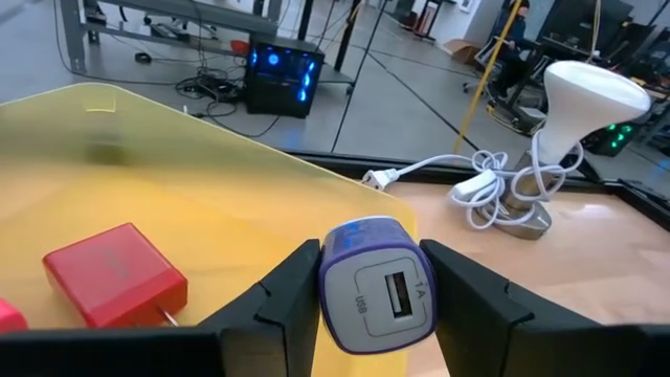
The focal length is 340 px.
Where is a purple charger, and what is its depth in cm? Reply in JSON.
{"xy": [378, 293], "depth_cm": 8.2}
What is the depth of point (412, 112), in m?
3.304
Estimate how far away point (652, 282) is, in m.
0.382
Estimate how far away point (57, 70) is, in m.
2.034
